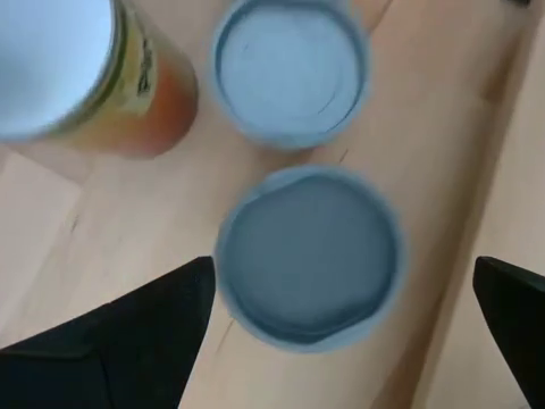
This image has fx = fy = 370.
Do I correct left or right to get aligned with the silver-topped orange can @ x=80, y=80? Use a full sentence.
Aligning the TCP with the silver-topped orange can @ x=80, y=80 requires a shift to the left.
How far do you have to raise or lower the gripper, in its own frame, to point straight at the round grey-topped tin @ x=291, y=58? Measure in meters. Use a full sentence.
The gripper's vertical error to the round grey-topped tin @ x=291, y=58, expressed in its own frame, is 0.060m up.
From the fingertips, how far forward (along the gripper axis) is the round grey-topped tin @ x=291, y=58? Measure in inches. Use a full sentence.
The approach depth from the fingertips to the round grey-topped tin @ x=291, y=58 is about 2.6in.
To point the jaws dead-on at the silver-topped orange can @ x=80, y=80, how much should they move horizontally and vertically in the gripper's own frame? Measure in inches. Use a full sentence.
To center the silver-topped orange can @ x=80, y=80 on the tool axis, the gripper moves 3.0in left and 2.1in up.
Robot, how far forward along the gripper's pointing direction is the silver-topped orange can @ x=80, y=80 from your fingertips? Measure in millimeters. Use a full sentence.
Moving straight along its axis, the tool tip reaches the level of the silver-topped orange can @ x=80, y=80 after 12mm.
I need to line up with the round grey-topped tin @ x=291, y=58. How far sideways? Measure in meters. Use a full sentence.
The left-right offset of the round grey-topped tin @ x=291, y=58 with respect to the end effector is 0.021m left.
